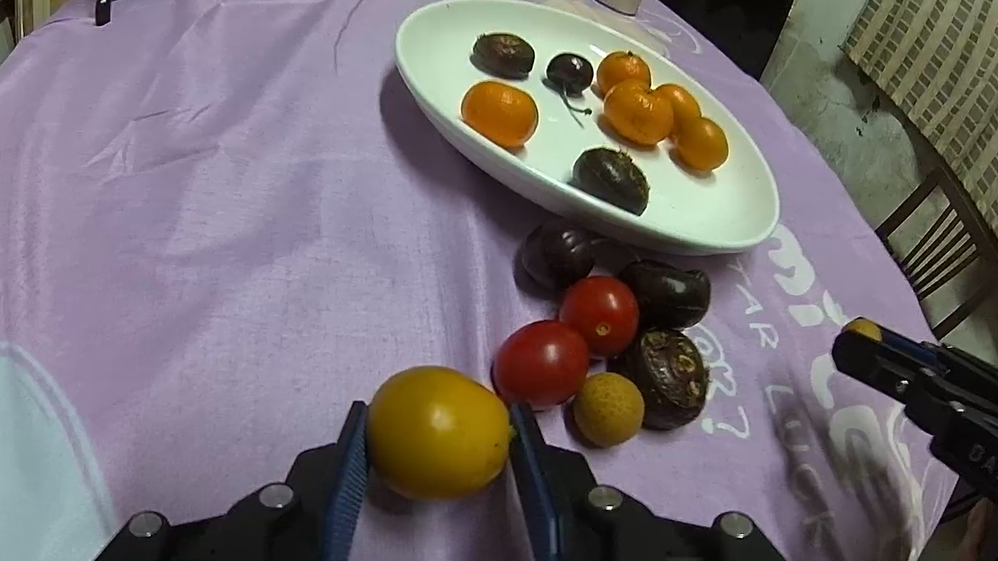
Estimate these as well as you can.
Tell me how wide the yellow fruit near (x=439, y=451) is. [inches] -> 1.4
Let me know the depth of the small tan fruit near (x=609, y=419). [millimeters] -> 134
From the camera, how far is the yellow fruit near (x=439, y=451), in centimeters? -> 9.7
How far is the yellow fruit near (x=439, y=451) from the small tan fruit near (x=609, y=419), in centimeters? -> 6.7
